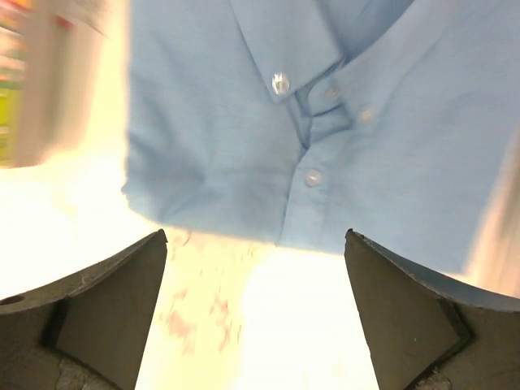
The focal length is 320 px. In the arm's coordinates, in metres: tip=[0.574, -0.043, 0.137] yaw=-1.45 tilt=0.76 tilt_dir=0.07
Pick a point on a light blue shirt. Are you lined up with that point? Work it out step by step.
Light blue shirt: at (244, 122)
Where the gripper would land if lowered vertically: (249, 206)
Error right in the image ≈ -0.004 m
Error up in the image ≈ 0.067 m
Image right, in the arm's axes = (cos(yaw), sin(yaw)) = (cos(-1.45), sin(-1.45)) = (0.121, -0.993)
Image up, in the arm's axes = (-sin(yaw), cos(yaw)) = (0.993, 0.121)
Move = error right × image right + error up × image up = -0.004 × (0.121, -0.993) + 0.067 × (0.993, 0.121) = (0.066, 0.012) m
New position = tip + move = (0.574, -0.043) + (0.066, 0.012) = (0.640, -0.031) m
Distance to move = √(0.066² + 0.012²) = 0.067 m
Lined up (within 0.02 m)? 0.067 ≥ 0.02, so no
